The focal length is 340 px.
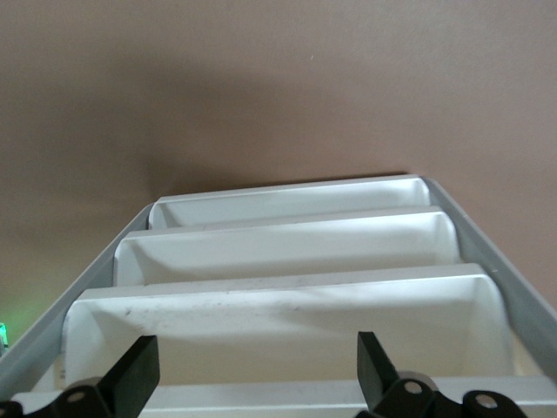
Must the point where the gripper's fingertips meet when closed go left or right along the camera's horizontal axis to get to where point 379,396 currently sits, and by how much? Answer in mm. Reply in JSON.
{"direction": "right", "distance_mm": 44}

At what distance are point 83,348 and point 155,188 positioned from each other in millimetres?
172

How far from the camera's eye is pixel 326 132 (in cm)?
30.7

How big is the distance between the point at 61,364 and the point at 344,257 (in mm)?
201

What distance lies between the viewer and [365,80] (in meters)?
0.285

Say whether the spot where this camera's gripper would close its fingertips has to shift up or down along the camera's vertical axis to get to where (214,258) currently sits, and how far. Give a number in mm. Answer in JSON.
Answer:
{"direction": "up", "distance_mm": 25}

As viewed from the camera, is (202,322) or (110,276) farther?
(110,276)

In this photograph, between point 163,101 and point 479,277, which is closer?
point 479,277

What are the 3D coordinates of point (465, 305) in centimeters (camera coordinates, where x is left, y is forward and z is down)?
(-10.6, 19.3, 5.3)

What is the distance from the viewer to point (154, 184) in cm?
34.1

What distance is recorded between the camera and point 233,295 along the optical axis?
0.671ft

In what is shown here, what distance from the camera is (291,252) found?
26.8cm

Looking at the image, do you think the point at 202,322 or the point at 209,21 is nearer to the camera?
the point at 202,322

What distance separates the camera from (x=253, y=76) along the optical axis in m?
0.288

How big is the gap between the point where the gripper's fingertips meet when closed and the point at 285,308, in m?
0.043

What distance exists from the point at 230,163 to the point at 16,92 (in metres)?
0.202

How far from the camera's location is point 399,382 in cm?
10.7

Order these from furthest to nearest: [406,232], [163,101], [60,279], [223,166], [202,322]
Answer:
1. [60,279]
2. [223,166]
3. [163,101]
4. [406,232]
5. [202,322]

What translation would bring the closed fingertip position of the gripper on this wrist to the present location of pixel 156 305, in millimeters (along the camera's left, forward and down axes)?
(70, 51, -3)

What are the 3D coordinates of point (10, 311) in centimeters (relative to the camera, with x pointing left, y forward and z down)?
(35.6, 44.1, 13.0)

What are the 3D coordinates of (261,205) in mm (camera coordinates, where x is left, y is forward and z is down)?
(19, 323, -7)

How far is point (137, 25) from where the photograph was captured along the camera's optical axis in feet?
0.897

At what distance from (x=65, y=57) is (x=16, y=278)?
286 millimetres

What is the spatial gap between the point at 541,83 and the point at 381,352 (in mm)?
283

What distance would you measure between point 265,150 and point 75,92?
0.585 ft

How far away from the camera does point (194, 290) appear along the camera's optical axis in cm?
20.9

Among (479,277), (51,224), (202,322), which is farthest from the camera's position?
(51,224)
